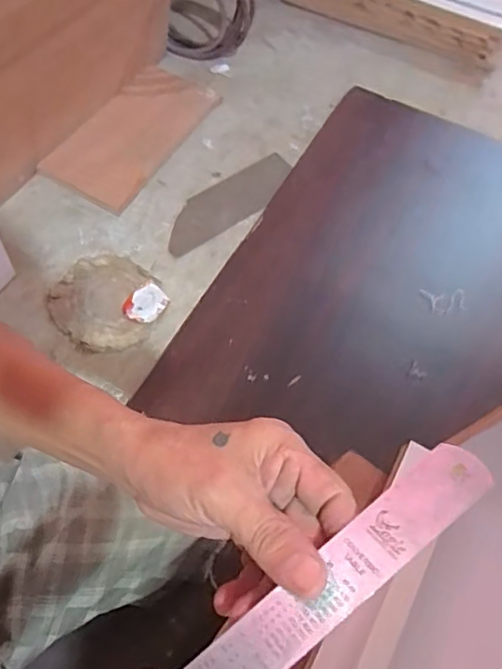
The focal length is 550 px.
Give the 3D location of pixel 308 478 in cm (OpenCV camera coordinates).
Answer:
(2.5, 7.0, 27.6)

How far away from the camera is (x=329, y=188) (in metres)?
1.223

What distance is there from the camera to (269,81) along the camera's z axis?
4.506 ft

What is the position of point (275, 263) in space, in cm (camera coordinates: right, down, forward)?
(3.6, -13.6, 109.2)

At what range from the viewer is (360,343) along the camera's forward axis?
1.024 metres

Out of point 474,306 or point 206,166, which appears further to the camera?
point 206,166

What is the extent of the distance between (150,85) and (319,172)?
44.3cm

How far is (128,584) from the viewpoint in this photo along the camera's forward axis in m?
0.586

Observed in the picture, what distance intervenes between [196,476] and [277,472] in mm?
41

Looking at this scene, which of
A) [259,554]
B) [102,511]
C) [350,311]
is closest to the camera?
[259,554]

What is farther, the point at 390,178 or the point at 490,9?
the point at 490,9

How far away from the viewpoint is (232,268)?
105.8 centimetres

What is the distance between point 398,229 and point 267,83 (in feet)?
1.648

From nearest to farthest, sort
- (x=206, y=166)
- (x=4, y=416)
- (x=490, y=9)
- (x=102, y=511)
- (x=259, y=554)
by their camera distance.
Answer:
(x=259, y=554)
(x=4, y=416)
(x=102, y=511)
(x=206, y=166)
(x=490, y=9)

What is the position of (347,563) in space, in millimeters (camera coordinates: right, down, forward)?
(40, 102, 256)

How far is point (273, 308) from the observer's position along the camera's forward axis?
1.033 meters

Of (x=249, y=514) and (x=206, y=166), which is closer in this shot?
(x=249, y=514)

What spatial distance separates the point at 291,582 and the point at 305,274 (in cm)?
87.9

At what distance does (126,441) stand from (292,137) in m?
1.108

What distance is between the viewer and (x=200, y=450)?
277 mm

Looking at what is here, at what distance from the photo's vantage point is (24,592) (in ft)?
1.552

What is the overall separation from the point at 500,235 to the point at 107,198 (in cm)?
77.8

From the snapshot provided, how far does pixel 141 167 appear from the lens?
114.7cm
